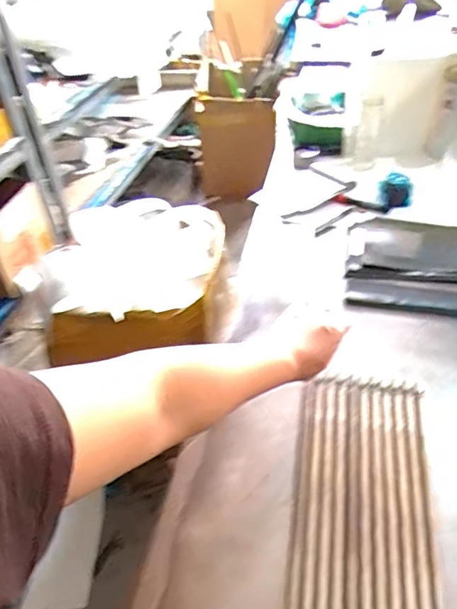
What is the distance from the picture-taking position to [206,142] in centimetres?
237.7

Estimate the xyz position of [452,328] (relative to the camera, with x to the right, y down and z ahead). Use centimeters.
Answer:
(35.0, 3.8, 73.3)

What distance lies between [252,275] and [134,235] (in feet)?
1.920

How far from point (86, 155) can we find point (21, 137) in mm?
490

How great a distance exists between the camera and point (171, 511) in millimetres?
535

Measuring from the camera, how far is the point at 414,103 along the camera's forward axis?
3.648ft

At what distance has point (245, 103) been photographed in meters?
2.259

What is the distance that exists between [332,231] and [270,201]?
16.1 cm

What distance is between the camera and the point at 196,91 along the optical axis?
2.206m

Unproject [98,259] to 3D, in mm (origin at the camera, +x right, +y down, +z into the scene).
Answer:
(-334, -117, 1251)

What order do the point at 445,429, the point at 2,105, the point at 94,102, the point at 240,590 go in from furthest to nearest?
the point at 94,102 → the point at 2,105 → the point at 445,429 → the point at 240,590

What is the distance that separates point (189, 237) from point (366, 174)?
1.699 feet

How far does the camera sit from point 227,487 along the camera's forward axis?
0.556 m

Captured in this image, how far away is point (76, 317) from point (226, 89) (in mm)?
1710

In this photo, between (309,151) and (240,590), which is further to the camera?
(309,151)

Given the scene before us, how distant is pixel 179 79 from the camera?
212.7 cm

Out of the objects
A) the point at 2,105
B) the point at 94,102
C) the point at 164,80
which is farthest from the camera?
the point at 164,80

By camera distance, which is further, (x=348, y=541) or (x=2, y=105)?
(x=2, y=105)

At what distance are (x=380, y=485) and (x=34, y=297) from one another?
1.049 meters

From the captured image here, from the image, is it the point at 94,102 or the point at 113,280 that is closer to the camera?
the point at 113,280

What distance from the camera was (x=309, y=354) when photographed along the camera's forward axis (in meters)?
0.518

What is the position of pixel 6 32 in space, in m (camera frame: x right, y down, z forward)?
(-0.555, -0.682, 1.227)

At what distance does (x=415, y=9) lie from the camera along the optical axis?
7.580 ft
